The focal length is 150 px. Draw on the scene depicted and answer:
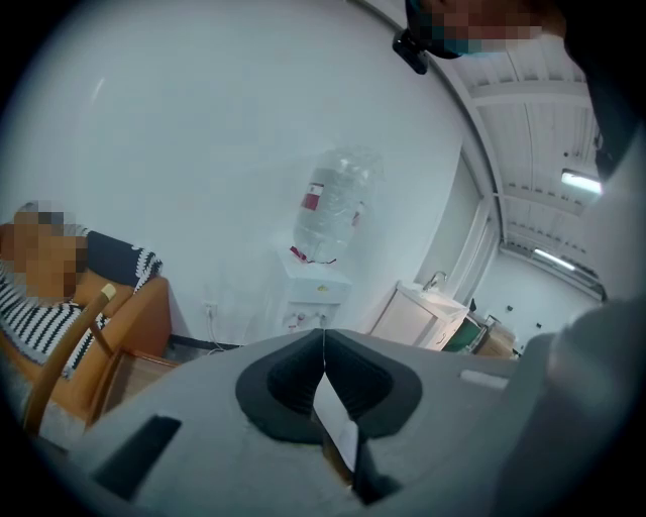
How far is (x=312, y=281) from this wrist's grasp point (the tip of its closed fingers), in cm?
43.1

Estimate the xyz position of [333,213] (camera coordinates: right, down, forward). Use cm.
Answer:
(3.8, -14.9, 53.2)

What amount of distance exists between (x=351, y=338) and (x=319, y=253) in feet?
1.678

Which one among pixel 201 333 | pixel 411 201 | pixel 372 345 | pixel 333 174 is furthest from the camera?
pixel 411 201

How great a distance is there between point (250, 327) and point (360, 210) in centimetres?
92.0

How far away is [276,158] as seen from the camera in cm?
60.2

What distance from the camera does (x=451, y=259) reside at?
1922 millimetres

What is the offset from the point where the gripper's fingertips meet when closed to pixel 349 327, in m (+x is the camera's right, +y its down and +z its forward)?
(0.217, 0.556, 1.092)

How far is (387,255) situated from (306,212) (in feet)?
2.476

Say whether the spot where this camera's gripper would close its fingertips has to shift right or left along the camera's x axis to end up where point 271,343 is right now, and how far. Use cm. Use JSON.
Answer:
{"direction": "left", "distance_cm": 4.0}

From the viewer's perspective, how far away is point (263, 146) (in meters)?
0.565

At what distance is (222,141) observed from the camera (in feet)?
1.612

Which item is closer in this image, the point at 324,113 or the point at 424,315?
the point at 324,113

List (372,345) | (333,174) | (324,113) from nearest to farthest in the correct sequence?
(372,345)
(333,174)
(324,113)

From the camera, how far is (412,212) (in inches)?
40.26

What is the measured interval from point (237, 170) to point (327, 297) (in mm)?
666

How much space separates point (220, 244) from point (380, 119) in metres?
1.110

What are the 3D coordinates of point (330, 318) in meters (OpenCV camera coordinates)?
(0.035, 0.294, 0.677)

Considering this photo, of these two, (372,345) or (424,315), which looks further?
(424,315)

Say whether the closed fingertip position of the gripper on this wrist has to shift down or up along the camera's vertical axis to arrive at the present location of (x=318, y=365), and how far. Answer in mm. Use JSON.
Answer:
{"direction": "down", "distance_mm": 25}

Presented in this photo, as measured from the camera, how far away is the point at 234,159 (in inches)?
21.25

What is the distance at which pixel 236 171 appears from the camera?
0.562m

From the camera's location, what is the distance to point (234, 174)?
22.20 inches

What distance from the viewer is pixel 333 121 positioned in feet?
2.032

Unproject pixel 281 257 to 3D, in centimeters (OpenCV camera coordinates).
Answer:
(-16.8, 1.1, 59.7)

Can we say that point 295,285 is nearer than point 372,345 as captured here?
No

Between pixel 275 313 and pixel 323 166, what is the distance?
0.596 m
